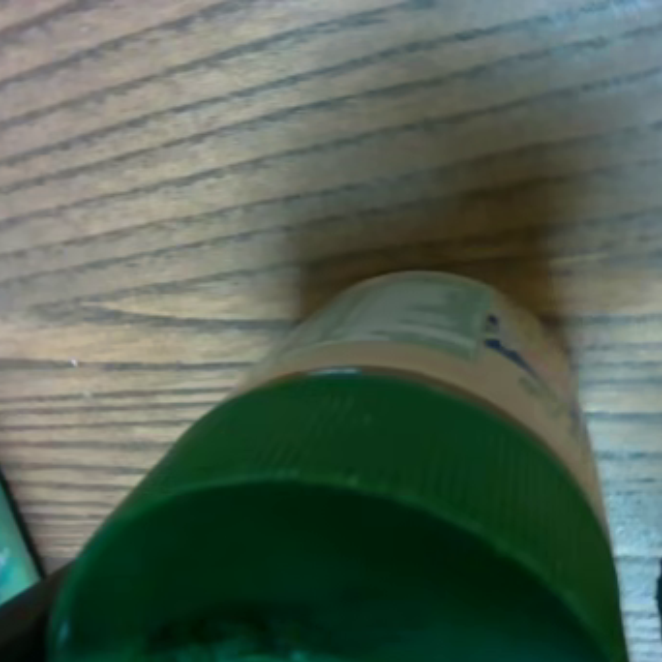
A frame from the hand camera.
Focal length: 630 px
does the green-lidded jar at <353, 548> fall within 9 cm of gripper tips yes
